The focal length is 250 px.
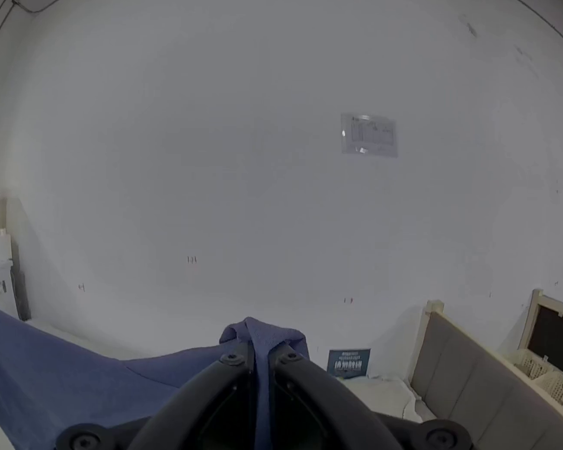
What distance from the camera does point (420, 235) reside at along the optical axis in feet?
2.828

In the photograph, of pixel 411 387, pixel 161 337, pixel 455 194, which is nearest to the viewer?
pixel 411 387

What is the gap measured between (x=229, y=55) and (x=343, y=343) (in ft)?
4.170

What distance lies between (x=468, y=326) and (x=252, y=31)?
1635 millimetres

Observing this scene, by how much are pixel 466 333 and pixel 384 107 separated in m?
0.850

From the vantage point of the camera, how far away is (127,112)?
894 millimetres

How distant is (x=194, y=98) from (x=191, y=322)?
3.013 ft

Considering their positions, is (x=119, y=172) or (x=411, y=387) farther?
(x=119, y=172)

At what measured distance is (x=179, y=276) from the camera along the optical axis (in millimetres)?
901

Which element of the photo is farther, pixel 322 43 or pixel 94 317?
pixel 94 317

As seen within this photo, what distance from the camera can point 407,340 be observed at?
2.854ft

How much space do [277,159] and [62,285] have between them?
1.280m

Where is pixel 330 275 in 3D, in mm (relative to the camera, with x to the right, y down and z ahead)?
(182, 183, 880)

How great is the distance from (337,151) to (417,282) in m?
0.595

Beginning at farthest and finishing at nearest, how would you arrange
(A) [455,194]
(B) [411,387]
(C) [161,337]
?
(C) [161,337] → (A) [455,194] → (B) [411,387]

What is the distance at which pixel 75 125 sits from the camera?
907 mm

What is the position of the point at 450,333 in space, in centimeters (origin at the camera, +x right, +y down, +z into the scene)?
(55.0, 33.9, 61.9)

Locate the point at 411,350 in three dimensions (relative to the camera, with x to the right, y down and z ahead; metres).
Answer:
(0.561, 0.523, 0.867)

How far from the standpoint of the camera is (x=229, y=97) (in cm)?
87.7

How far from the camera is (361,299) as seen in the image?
0.878 metres

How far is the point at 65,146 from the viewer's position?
0.913 meters

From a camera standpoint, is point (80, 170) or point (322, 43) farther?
point (80, 170)

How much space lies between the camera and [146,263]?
2.973 ft
